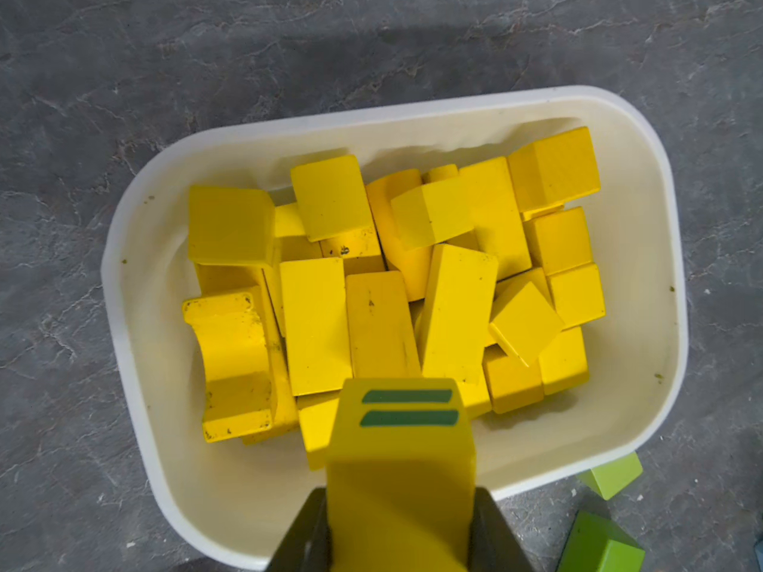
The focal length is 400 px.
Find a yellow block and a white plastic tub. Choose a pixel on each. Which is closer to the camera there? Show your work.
Yellow block: at (400, 453), depth ≈ 7.7 cm
White plastic tub: at (229, 491), depth ≈ 17.7 cm
Compare the depths: 7.7 < 17.7
Answer: yellow block
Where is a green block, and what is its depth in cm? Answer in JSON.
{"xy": [600, 566], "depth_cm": 23.7}
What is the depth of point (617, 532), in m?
0.246
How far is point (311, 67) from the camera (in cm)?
21.5
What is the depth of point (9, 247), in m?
0.190
